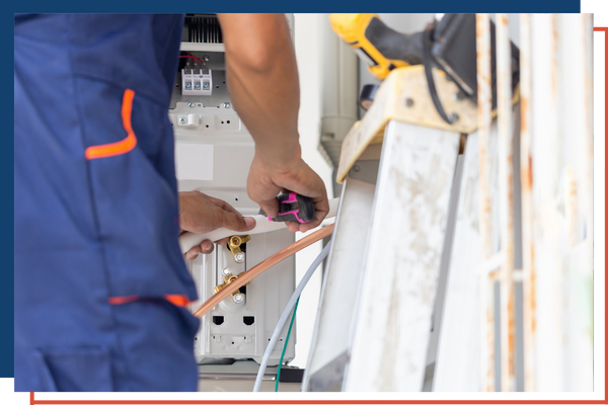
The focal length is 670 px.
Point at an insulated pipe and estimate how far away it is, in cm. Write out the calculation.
Position in the image: (258, 229)
Opposite edges: (179, 243), (337, 205)
Apparent size = √((337 − 179)² + (243 − 205)²) = 163 px
Actual size ≈ 41.2 cm
Distance from the camera = focal length × actual size / apparent size = 670 × 41.2 / 163 = 169.3 cm
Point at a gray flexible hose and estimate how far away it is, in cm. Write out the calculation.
Position in the image: (286, 314)
Opposite edges: (253, 393), (332, 239)
Apparent size = √((332 − 253)² + (393 − 239)²) = 173 px
Actual size ≈ 41.3 cm
Distance from the camera = focal length × actual size / apparent size = 670 × 41.3 / 173 = 159.9 cm
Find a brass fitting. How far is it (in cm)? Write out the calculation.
Position in the image: (227, 282)
Opposite edges: (213, 289), (250, 281)
Apparent size = √((250 − 213)² + (289 − 281)²) = 38 px
Actual size ≈ 9.8 cm
Distance from the camera = focal length × actual size / apparent size = 670 × 9.8 / 38 = 172.8 cm
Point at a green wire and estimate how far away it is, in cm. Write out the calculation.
Position in the image: (285, 346)
Opposite edges: (275, 394), (298, 297)
Apparent size = √((298 − 275)² + (394 − 297)²) = 100 px
Actual size ≈ 25.6 cm
Distance from the camera = focal length × actual size / apparent size = 670 × 25.6 / 100 = 171.5 cm
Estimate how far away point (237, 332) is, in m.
1.756
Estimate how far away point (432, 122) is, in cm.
108.6
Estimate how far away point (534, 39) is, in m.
1.011
